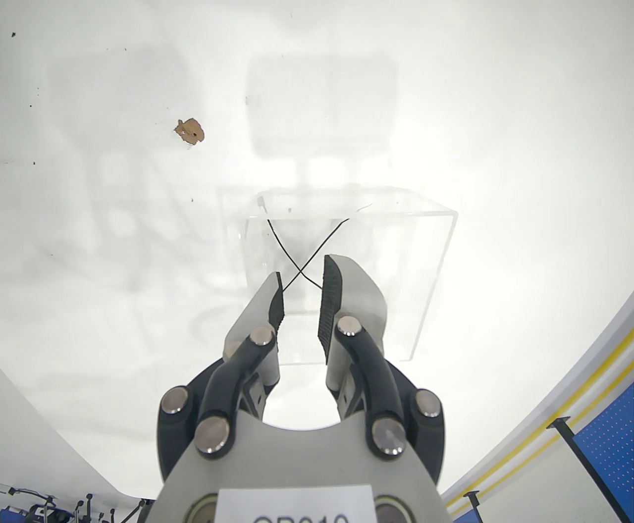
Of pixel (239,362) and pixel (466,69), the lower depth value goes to pixel (239,362).
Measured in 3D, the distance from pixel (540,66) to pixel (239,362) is 0.190 m.
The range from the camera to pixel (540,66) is 0.103 m.
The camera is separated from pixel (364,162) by 0.127 m.
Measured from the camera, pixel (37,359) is 0.198 m away.
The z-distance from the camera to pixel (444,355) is 0.205 m.
